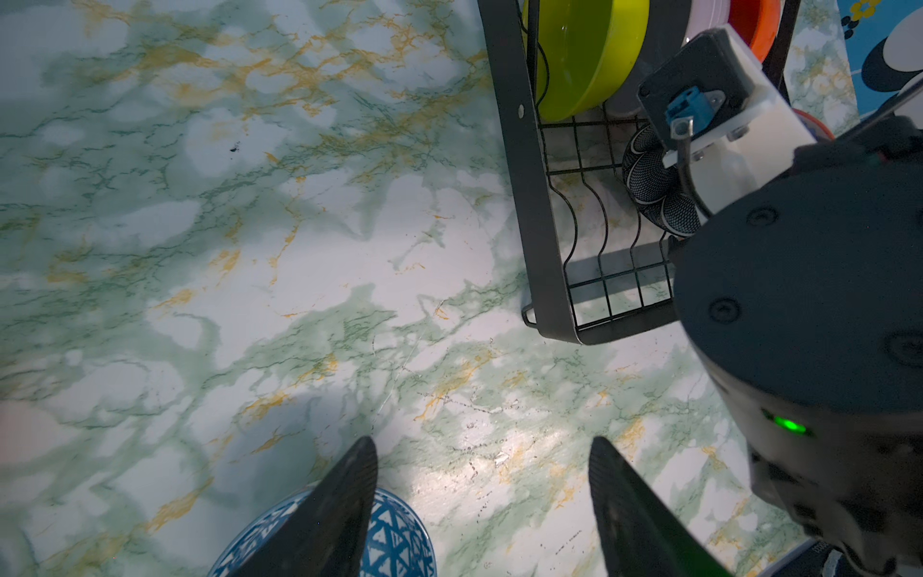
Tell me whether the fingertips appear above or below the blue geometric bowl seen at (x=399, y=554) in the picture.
The fingertips appear above the blue geometric bowl seen at (x=399, y=554) in the picture.
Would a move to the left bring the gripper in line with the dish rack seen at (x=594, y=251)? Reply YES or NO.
NO.
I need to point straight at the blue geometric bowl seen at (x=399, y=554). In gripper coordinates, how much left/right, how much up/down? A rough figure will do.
It's 5 centimeters to the left and 14 centimeters down.
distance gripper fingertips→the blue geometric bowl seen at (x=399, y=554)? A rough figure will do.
Around 15 centimeters, I'd say.
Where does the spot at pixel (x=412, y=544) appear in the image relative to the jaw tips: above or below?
The spot at pixel (x=412, y=544) appears below the jaw tips in the image.
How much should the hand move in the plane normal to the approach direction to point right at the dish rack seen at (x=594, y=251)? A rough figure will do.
To center the dish rack seen at (x=594, y=251) on the tool axis, the gripper moves 11 centimeters to the right and 3 centimeters down.
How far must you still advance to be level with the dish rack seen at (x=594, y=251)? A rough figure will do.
Around 22 centimeters to go.
